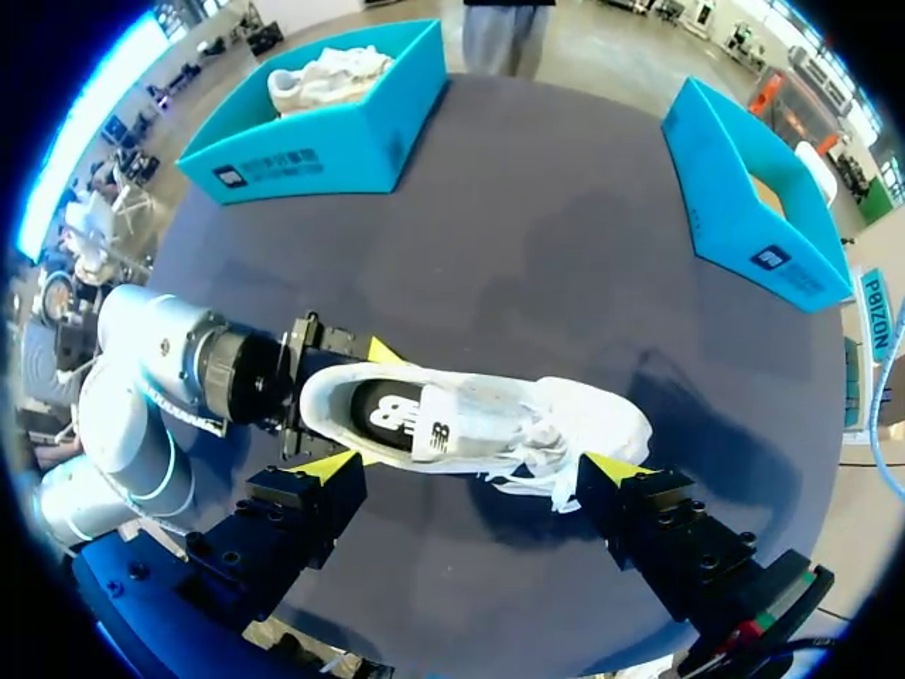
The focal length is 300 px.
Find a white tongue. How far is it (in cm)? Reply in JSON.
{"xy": [457, 425], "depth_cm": 18.0}
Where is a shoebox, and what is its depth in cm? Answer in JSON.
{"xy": [313, 161], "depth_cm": 26.6}
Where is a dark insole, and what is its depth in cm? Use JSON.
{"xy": [385, 403], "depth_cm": 24.5}
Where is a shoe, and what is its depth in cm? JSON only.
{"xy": [519, 432], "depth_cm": 19.0}
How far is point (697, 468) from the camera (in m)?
0.262
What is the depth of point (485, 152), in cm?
33.6
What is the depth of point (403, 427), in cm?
24.2
